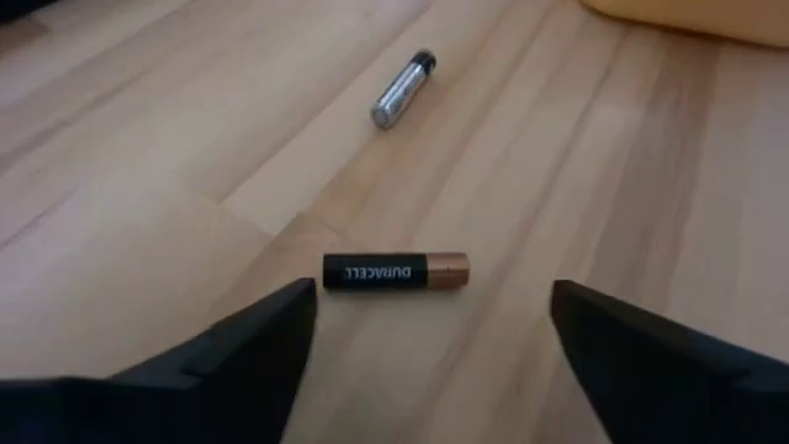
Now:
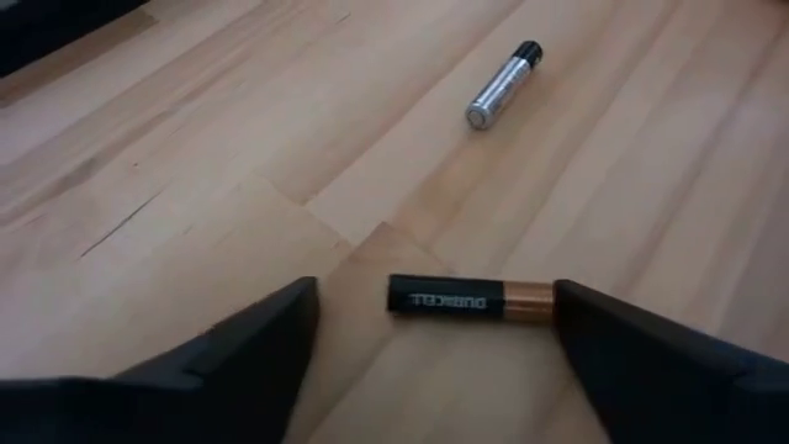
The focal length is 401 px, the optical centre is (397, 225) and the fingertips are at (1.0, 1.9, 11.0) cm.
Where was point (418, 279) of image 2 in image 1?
[348, 257]
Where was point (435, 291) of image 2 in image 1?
[366, 265]
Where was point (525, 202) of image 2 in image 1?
[427, 187]
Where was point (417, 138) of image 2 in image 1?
[328, 137]
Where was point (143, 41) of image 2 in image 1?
[37, 49]
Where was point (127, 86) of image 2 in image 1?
[23, 94]
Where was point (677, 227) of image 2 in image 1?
[552, 201]
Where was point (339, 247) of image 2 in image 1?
[259, 237]
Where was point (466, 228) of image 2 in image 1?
[378, 212]
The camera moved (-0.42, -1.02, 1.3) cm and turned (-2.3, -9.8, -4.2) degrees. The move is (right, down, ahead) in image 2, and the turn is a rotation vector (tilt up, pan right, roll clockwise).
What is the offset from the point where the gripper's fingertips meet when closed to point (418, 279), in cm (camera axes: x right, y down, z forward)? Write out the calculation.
In image 1: (348, 257)
Lens distortion: small
Corrected for the turn = (348, 257) rotated by (2.3, 9.8, 4.2) degrees = (415, 240)
Disparity in y = 240 − 279 = -39 px
Pixels from centre = 240 − 225 = 15 px
Depth = (focal length × move down − pixels from centre × move ahead) ÷ disparity = (401 × (-1.02) − 15 × 1.3) ÷ (-39) = (-409.02 − 19.5) ÷ (-39) = -428.52 ÷ (-39) = 11.0 cm
Right of the camera = (x − centre x) × depth ÷ focal length = (418 − 397) × 11.0 ÷ 401 = 0.6 cm
Down from the camera = (y − centre y) × depth ÷ focal length = (279 − 225) × 11.0 ÷ 401 = 1.5 cm
From the fingertips = (right, down, depth) − fingertips = (0.6, 1.5, 11.0) − (1.0, 1.9, 11.0) = (-0.4, -0.4, 0.0) cm
Would the fingertips close on that exact spot? yes
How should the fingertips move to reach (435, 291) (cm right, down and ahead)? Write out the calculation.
In image 1: (366, 265)
Lens distortion: small
Corrected for the turn = (366, 265) rotated by (2.3, 9.8, 4.2) degrees = (432, 249)
Disparity in y = 249 − 291 = -42 px
Pixels from centre = 249 − 225 = 24 px
Depth = (focal length × move down − pixels from centre × move ahead) ÷ disparity = (401 × (-1.02) − 24 × 1.3) ÷ (-42) = (-409.02 − 31.2) ÷ (-42) = -440.22 ÷ (-42) = 10.5 cm
Right of the camera = (x − centre x) × depth ÷ focal length = (435 − 397) × 10.5 ÷ 401 = 1.0 cm
Down from the camera = (y − centre y) × depth ÷ focal length = (291 − 225) × 10.5 ÷ 401 = 1.7 cm
From the fingertips = (right, down, depth) − fingertips = (1.0, 1.7, 10.5) − (1.0, 1.9, 11.0) = (0.0, -0.2, -0.5) cm
Would the fingertips close on that exact spot? yes
